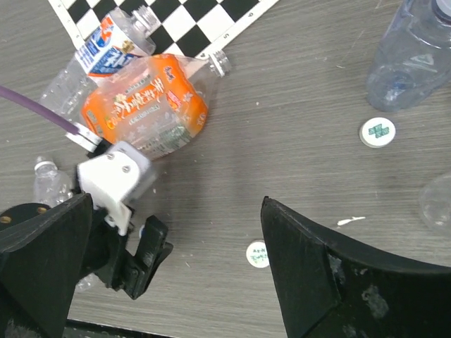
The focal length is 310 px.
**Question:** Is 'go right' good advice for getting the gripper to the orange bottle at (144, 109), judging by the camera view?
**Answer:** No.

**Question:** Going sideways from the left border of the picture to the small white bottle cap at (377, 130), would the path cross the orange bottle at (144, 109)'s horizontal position?
**Answer:** Yes.

